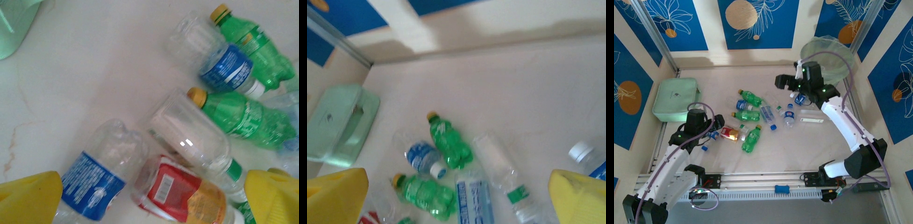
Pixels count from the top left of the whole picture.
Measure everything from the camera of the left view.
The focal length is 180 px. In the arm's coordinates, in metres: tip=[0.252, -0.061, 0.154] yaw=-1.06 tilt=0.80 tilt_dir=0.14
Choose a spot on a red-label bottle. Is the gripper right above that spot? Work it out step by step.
Red-label bottle: at (180, 195)
Where the gripper would land: (120, 173)
Offset right in the picture ≈ 0.058 m
Offset up in the picture ≈ -0.022 m
Picture right, in the arm's axes = (cos(yaw), sin(yaw)) = (cos(-1.06), sin(-1.06)) = (0.489, -0.872)
Picture up, in the arm's axes = (-sin(yaw), cos(yaw)) = (0.872, 0.489)
Move = offset right × picture right + offset up × picture up = 0.058 × (0.489, -0.872) + (-0.022) × (0.872, 0.489) = (0.009, -0.061) m
Goal = tip + move = (0.252, -0.061) + (0.009, -0.061) = (0.261, -0.122) m
Length of the move = √(0.009² + (-0.061)²) = 0.062 m
Lined up (within 0.02 m)? 0.062 ≥ 0.02, so no
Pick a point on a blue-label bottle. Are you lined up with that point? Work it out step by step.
Blue-label bottle: at (93, 184)
Where the gripper would land: (120, 173)
Offset right in the picture ≈ -0.024 m
Offset up in the picture ≈ -0.008 m
Picture right, in the arm's axes = (cos(yaw), sin(yaw)) = (cos(-1.06), sin(-1.06)) = (0.489, -0.872)
Picture up, in the arm's axes = (-sin(yaw), cos(yaw)) = (0.872, 0.489)
Move = offset right × picture right + offset up × picture up = -0.024 × (0.489, -0.872) + (-0.008) × (0.872, 0.489) = (-0.019, 0.017) m
Goal = tip + move = (0.252, -0.061) + (-0.019, 0.017) = (0.233, -0.044) m
Length of the move = √((-0.019)² + 0.017²) = 0.025 m
Lined up (within 0.02 m)? 0.025 ≥ 0.02, so no
